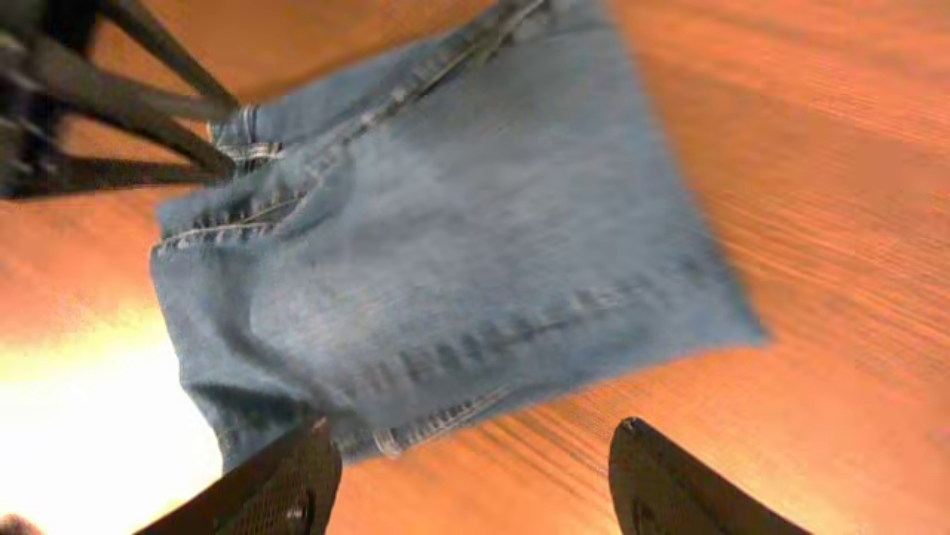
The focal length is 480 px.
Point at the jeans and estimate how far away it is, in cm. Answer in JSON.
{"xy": [444, 237], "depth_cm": 30.8}
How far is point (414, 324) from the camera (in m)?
0.31
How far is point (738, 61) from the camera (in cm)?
29.9
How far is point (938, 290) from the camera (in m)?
0.26
